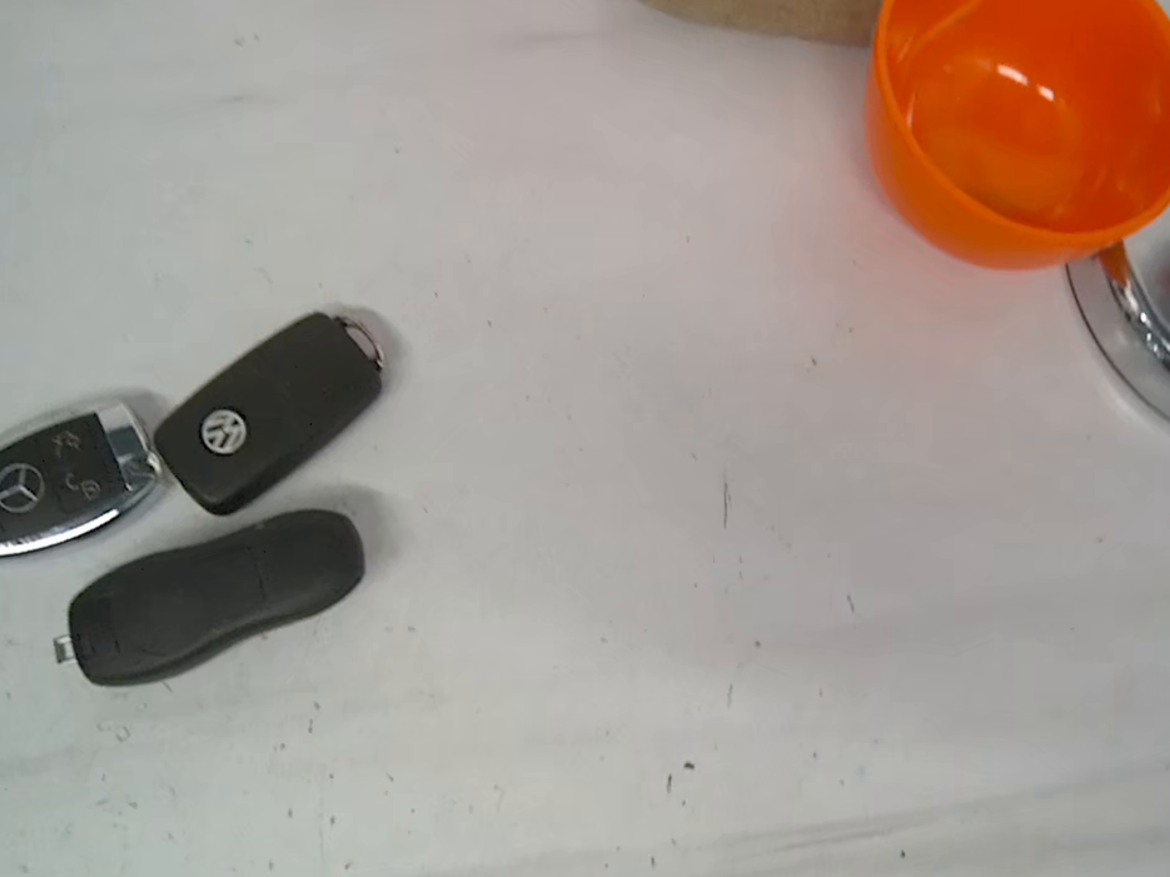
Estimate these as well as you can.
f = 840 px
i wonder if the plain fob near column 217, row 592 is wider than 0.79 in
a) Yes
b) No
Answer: a) Yes
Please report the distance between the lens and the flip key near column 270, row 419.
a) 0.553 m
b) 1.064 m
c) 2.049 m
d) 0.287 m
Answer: d) 0.287 m
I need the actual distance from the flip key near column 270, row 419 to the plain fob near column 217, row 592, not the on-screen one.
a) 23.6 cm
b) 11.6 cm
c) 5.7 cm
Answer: c) 5.7 cm
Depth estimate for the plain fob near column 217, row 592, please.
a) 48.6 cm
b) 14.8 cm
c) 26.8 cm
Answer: c) 26.8 cm
